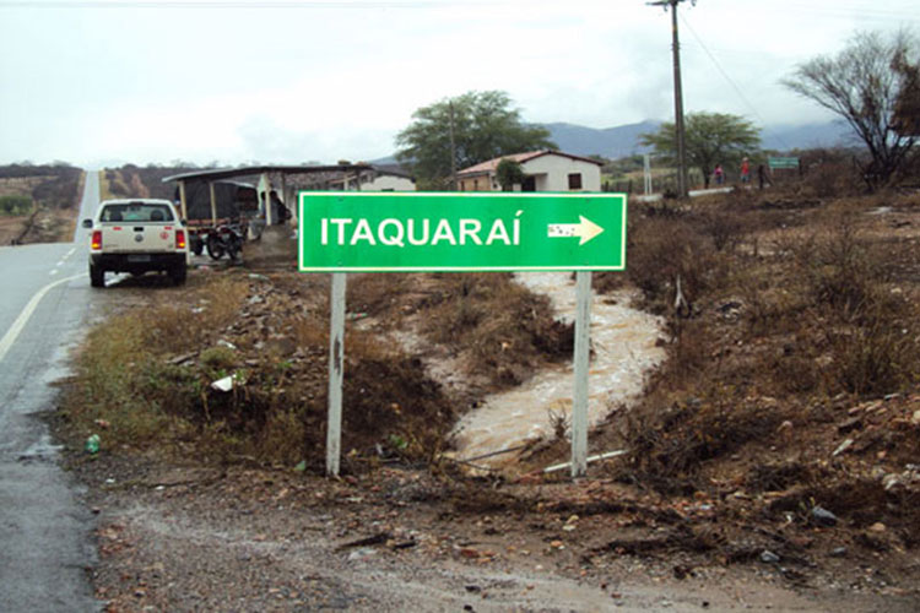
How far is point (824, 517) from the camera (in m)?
4.477
